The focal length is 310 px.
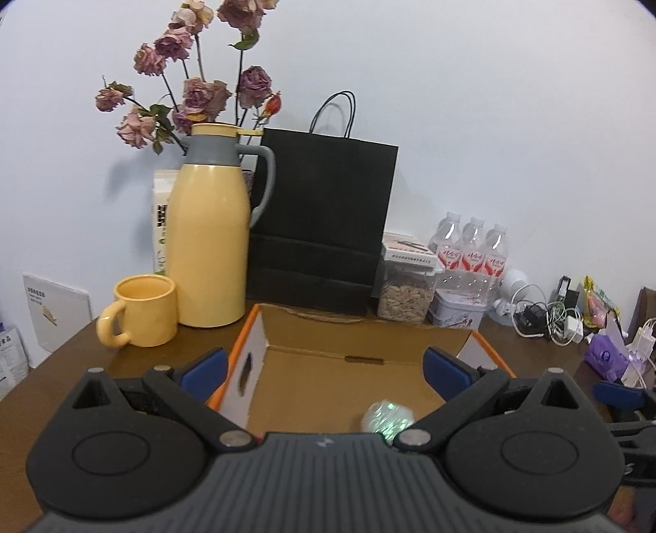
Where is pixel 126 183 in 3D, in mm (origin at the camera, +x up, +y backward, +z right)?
(233, -645, -514)

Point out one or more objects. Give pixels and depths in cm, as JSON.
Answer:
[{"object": "yellow thermos", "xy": [209, 242], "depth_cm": 42.0}, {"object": "open cardboard box", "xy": [345, 340], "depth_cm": 43.2}, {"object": "shiny greenish ball", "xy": [388, 416], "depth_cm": 25.8}]

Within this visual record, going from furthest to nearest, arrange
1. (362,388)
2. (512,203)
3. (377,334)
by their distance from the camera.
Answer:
(512,203), (377,334), (362,388)

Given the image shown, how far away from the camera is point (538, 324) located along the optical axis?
61.9 centimetres

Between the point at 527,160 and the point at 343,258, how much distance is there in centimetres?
52.0

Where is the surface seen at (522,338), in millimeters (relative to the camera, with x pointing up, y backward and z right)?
(-146, -581, 447)

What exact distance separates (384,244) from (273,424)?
36.6 cm

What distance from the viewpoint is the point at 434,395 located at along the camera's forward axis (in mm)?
380

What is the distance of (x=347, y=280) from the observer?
0.576 m

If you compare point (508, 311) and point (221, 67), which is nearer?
point (221, 67)

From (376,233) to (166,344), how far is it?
0.398 meters

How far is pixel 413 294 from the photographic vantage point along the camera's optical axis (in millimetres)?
566

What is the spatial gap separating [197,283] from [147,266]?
0.399m

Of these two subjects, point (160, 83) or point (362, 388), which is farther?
point (160, 83)

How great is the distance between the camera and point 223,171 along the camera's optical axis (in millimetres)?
412

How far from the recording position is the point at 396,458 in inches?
2.07

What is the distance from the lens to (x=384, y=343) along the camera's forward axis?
434mm

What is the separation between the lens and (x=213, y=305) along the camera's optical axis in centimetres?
44.9
